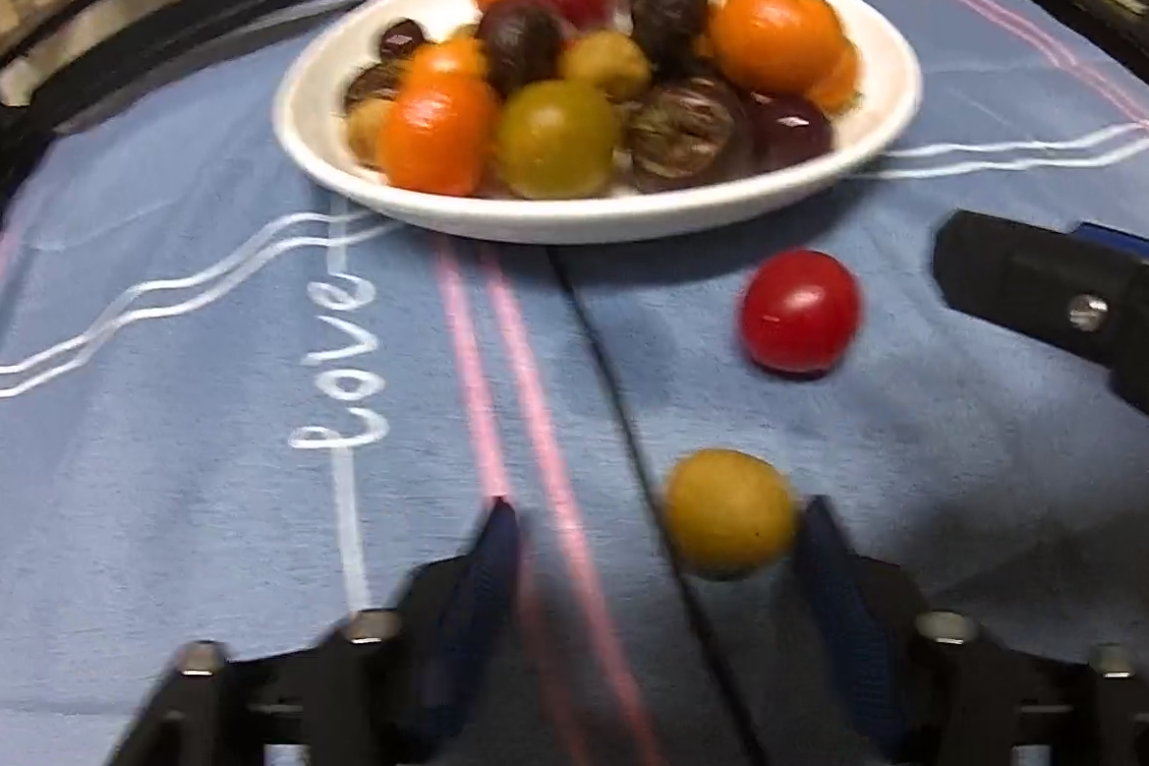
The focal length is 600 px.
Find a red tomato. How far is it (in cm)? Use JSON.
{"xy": [800, 312], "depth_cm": 13.9}
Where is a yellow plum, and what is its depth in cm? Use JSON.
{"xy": [729, 513], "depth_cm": 10.7}
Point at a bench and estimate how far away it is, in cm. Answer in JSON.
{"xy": [174, 403], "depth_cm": 14.3}
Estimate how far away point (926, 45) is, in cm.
27.7
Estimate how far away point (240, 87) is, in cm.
27.1
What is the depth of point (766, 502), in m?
0.108
